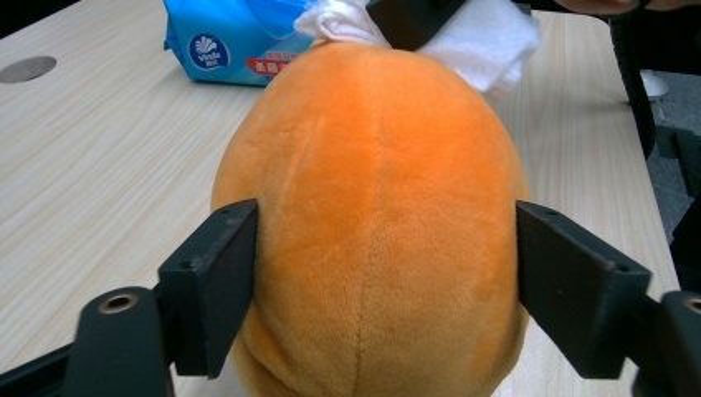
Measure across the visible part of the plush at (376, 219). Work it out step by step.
Physical size ≈ 6.0 cm
Edge pixels: (260, 221), (515, 218)
Size in the image = √((515 - 260)² + (221 - 218)²) = 255 px
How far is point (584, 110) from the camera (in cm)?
26.6
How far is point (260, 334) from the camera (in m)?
0.08
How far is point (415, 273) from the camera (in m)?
0.07
